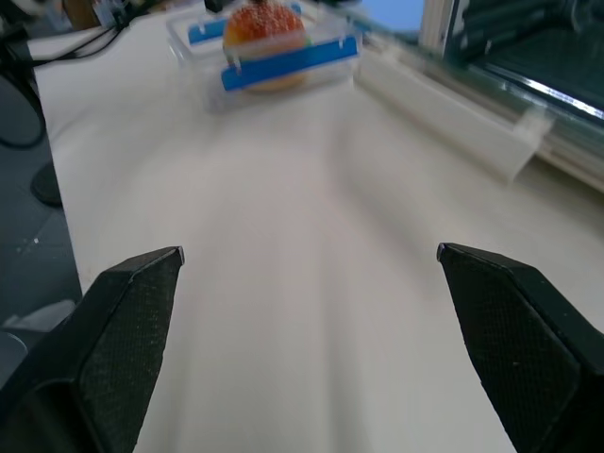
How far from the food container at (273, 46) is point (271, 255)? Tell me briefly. Close to 22.4 cm.
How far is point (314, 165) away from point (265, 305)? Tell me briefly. roughly 13.6 cm
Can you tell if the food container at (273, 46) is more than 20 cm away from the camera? yes
